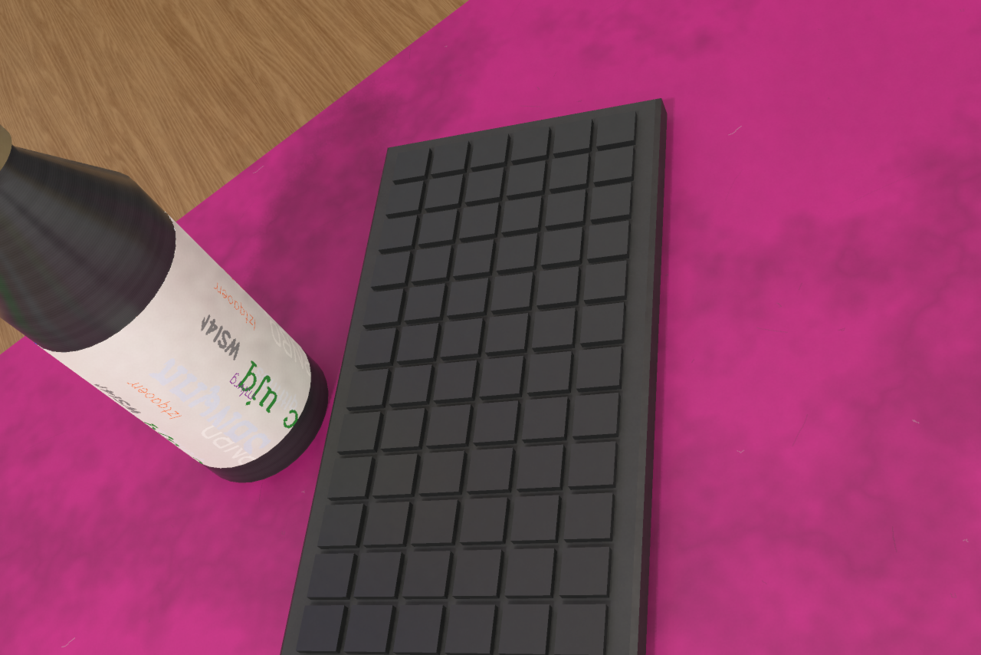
Measure the surface at (588, 603) to the keyboard at (496, 401), straight line. No need to be exact. Tell me briefly.
Estimated: 3 inches.

Measure the surface at (483, 236) to the surface at (337, 492), straight line. No need to be exact. Tell me briefly.
Estimated: 5 inches.

Measure the surface at (470, 266) to the surface at (602, 424), straight line. No need to be exact. Tell me briefly.
Estimated: 4 inches.

Measure the surface at (425, 590) to the surface at (427, 329), straight line. No need to be exact. Tell me briefly.
Estimated: 4 inches.

